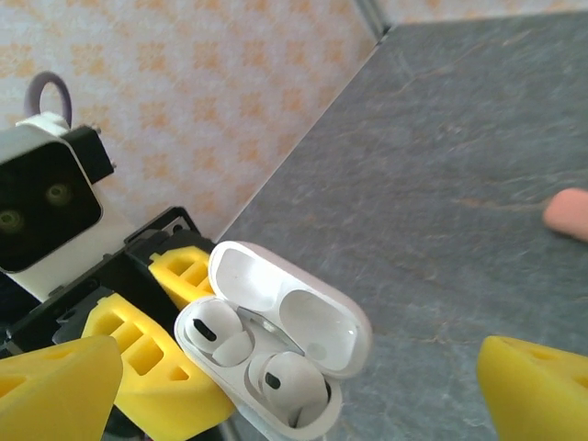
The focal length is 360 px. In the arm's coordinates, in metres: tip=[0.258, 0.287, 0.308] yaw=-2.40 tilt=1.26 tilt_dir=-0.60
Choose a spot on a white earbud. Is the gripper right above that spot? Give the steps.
White earbud: at (215, 331)
Going straight down, the gripper lands at: (311, 359)
Error right in the image ≈ -0.026 m
Error up in the image ≈ 0.010 m
Image right, in the arm's axes = (cos(yaw), sin(yaw)) = (cos(-2.40), sin(-2.40)) = (-0.737, -0.675)
Image up, in the arm's axes = (-sin(yaw), cos(yaw)) = (0.675, -0.737)
Move = error right · image right + error up · image up = -0.026 · (-0.737, -0.675) + 0.010 · (0.675, -0.737) = (0.026, 0.010) m
Target = tip + move = (0.258, 0.287) + (0.026, 0.010) = (0.284, 0.297) m
Length of the move = √(0.026² + 0.010²) = 0.028 m
Lined up (within 0.02 m)? 0.028 ≥ 0.02, so no
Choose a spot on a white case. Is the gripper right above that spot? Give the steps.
White case: at (325, 323)
Going straight down, the gripper lands at: (311, 359)
Error right in the image ≈ 0.004 m
Error up in the image ≈ 0.010 m
Image right, in the arm's axes = (cos(yaw), sin(yaw)) = (cos(-2.40), sin(-2.40)) = (-0.737, -0.675)
Image up, in the arm's axes = (-sin(yaw), cos(yaw)) = (0.675, -0.737)
Move = error right · image right + error up · image up = 0.004 · (-0.737, -0.675) + 0.010 · (0.675, -0.737) = (0.004, -0.010) m
Target = tip + move = (0.258, 0.287) + (0.004, -0.010) = (0.262, 0.277) m
Length of the move = √(0.004² + (-0.010)²) = 0.011 m
Lined up (within 0.02 m)? 0.011 < 0.02, so yes
